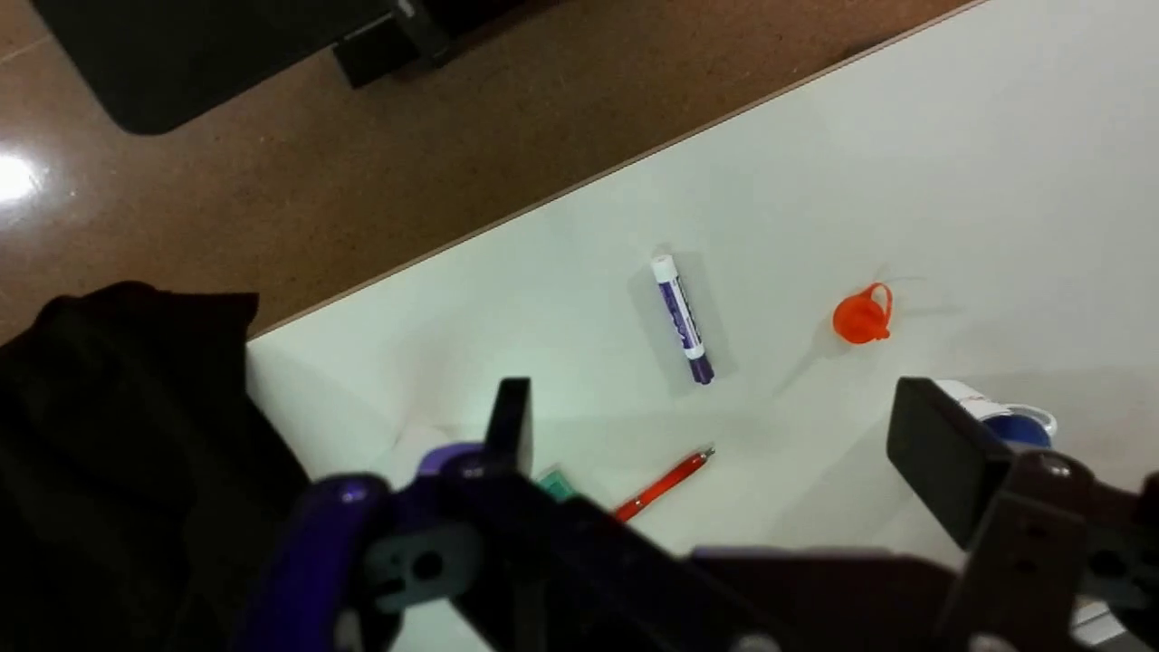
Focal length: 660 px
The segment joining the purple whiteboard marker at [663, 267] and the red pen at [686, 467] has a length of 19.4 cm.
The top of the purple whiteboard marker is 2.0 cm above the tabletop.
